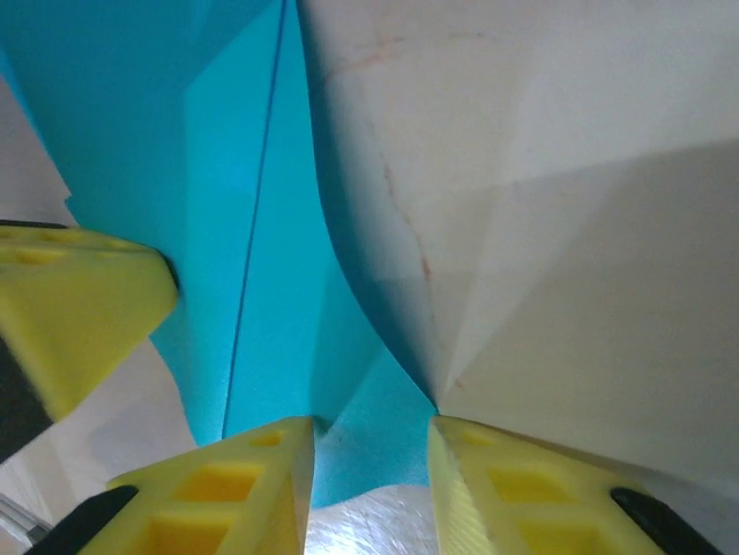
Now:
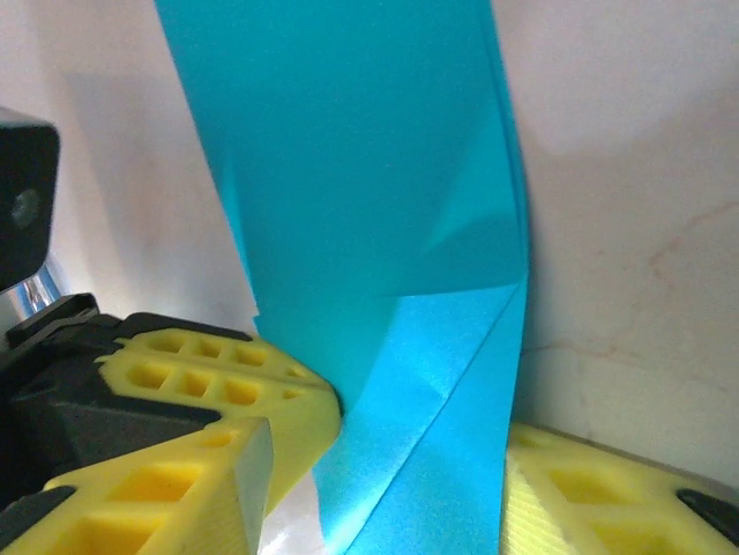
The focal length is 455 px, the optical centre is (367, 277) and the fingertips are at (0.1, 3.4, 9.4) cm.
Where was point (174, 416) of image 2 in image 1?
out of view
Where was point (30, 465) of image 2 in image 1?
out of view
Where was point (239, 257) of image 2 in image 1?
[34, 132]
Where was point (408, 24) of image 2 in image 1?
out of view
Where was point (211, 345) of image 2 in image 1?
[7, 232]
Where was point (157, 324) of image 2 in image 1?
out of view
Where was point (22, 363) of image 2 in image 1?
out of view
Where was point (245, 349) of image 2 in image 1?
[56, 233]
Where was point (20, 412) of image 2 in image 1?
out of view
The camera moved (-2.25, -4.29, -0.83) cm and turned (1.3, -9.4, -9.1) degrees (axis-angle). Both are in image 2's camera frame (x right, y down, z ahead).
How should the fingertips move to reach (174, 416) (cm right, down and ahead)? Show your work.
In image 1: out of view, so can't triangulate
Depth ≈ 10.4 cm
Right of the camera = (x − centre x) × depth ÷ focal length = (174 − 367) × 10.4 ÷ 455 = -4.4 cm
Down from the camera = (y − centre y) × depth ÷ focal length = (416 − 277) × 10.4 ÷ 455 = 3.2 cm
Offset = (right, down, depth) − fingertips = (-4.4, 3.2, 10.4) − (0.1, 3.4, 9.4) = (-4.5, -0.2, 1.0) cm
Between the fingers? maybe
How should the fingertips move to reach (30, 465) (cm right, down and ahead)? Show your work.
In image 1: out of view, so can't triangulate
Depth ≈ 11.0 cm
Right of the camera = (x − centre x) × depth ÷ focal length = (30 − 367) × 11.0 ÷ 455 = -8.1 cm
Down from the camera = (y − centre y) × depth ÷ focal length = (465 − 277) × 11.0 ÷ 455 = 4.5 cm
Offset = (right, down, depth) − fingertips = (-8.1, 4.5, 11.0) − (0.1, 3.4, 9.4) = (-8.2, 1.1, 1.6) cm
Between the fingers? no
